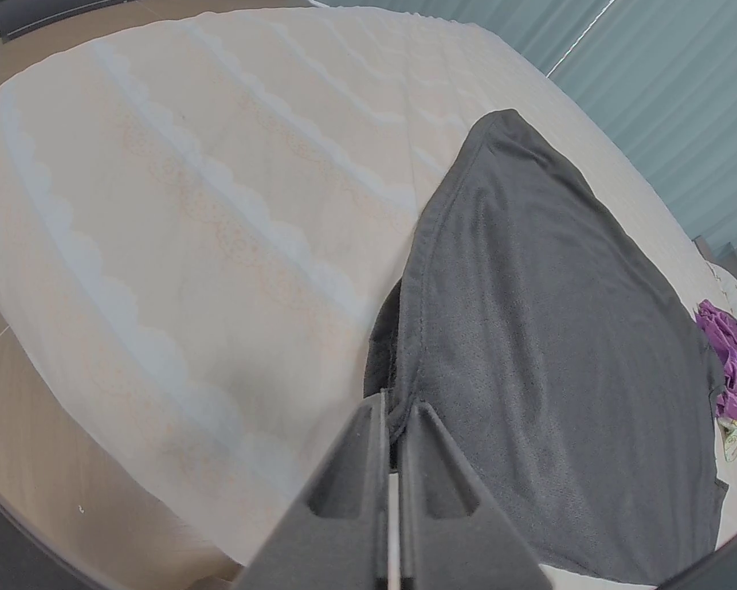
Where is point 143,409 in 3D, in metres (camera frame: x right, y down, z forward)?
(-0.081, 0.043, 0.092)

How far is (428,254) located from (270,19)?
0.948 ft

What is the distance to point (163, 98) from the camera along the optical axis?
13.6 cm

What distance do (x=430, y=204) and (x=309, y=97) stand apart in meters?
0.126

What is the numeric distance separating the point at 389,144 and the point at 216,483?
0.224 m

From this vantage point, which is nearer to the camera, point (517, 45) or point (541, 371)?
point (541, 371)

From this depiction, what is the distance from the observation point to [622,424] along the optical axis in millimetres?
176

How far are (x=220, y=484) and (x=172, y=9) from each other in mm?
1686

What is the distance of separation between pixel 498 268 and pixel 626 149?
1.659 m

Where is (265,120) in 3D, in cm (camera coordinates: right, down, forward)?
(-6.9, -10.9, 16.6)

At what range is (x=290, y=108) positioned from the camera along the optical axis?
0.180m

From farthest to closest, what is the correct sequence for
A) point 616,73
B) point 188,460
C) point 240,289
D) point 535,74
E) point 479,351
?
point 616,73, point 535,74, point 479,351, point 240,289, point 188,460

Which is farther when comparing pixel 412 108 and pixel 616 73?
pixel 616 73

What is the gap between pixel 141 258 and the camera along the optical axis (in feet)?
0.353

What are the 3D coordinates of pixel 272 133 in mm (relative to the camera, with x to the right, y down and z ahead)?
(-62, -99, 164)

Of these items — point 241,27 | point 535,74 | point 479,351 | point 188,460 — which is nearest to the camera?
point 188,460

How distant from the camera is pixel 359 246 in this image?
0.157 meters

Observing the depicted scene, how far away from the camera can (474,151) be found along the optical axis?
0.226 meters

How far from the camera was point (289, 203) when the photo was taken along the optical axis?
0.491ft

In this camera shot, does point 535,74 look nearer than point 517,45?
Yes

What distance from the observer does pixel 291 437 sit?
109mm

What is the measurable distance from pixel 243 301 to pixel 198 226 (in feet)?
0.138

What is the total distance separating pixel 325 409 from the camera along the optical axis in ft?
0.386
